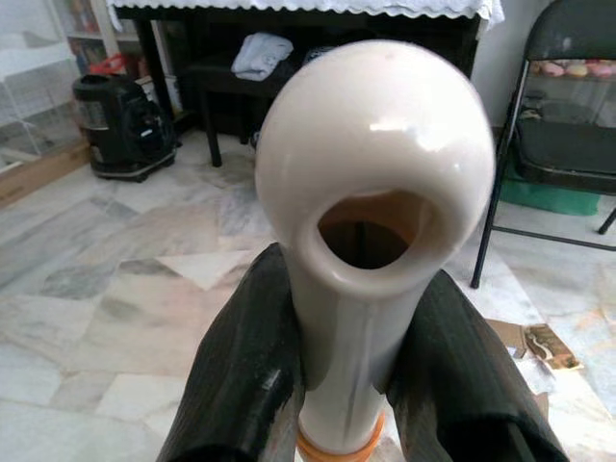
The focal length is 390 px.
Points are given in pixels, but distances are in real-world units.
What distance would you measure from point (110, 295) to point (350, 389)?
1.174 meters

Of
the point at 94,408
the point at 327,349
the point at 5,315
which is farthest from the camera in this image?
the point at 5,315

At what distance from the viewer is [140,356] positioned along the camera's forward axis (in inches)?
36.64

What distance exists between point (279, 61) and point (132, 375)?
108.3 centimetres

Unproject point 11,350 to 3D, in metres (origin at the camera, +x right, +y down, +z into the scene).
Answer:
(-0.735, 0.295, 0.951)

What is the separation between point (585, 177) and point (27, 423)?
1.311 meters

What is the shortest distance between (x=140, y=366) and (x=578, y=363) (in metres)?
1.021

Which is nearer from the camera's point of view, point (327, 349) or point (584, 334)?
point (327, 349)

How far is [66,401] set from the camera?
851mm

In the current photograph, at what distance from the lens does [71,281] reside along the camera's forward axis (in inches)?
44.72

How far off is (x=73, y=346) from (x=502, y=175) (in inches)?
46.41

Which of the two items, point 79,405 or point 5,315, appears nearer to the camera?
point 79,405

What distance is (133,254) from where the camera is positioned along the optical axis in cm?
122.7

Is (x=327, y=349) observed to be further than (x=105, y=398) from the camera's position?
No

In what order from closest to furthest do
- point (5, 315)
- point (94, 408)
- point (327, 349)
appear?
point (327, 349) < point (94, 408) < point (5, 315)

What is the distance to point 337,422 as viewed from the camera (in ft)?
0.282

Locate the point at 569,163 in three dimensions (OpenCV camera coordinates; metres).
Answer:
(0.584, -0.152, 0.890)

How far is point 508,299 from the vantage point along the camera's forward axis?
1.060 metres

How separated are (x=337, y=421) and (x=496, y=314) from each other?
1.065m

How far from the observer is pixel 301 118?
0.072 metres

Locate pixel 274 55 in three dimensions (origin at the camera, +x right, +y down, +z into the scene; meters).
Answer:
(-0.130, -0.602, 1.349)

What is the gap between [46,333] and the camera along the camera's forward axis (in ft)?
3.239

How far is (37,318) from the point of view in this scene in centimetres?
102.7
